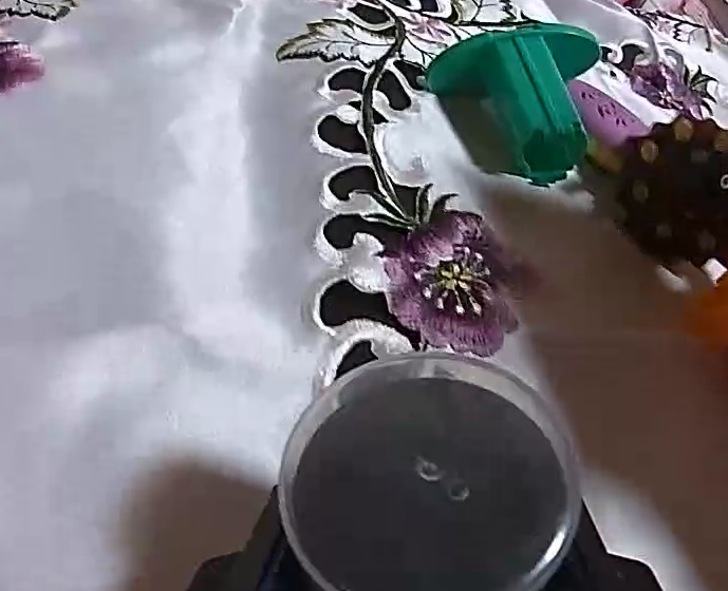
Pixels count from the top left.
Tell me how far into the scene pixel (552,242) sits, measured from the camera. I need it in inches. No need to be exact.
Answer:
Roughly 9 in from the viewpoint.
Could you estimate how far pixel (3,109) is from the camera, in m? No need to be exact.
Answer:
0.19 m.
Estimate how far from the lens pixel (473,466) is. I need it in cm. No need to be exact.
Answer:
Maybe 9 cm.
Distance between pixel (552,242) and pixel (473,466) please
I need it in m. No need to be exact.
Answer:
~0.15 m
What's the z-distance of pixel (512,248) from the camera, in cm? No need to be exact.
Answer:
Pixel (512,248) sits about 22 cm away.
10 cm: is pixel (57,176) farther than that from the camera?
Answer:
Yes.
